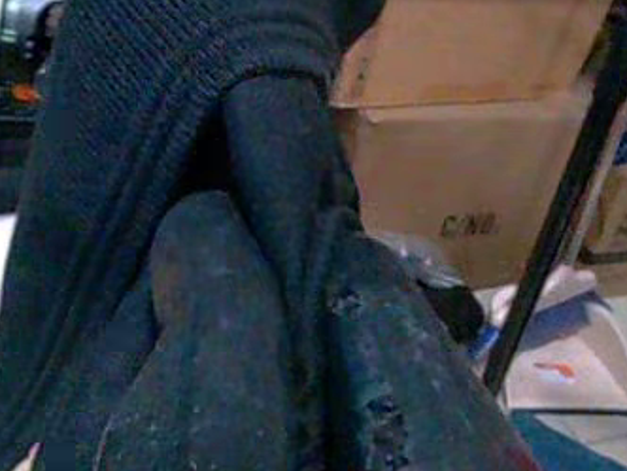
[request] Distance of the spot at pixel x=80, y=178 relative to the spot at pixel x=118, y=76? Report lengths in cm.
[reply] 1.7 cm.
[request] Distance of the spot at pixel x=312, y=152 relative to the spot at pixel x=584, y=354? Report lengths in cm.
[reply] 128.1 cm.
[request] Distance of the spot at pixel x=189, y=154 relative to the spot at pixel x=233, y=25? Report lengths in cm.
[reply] 1.8 cm.
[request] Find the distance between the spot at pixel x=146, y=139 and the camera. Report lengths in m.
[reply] 0.102 m.
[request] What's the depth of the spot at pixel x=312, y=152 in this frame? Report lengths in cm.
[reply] 9.8 cm.
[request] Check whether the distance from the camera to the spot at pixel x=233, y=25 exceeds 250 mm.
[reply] Nope.
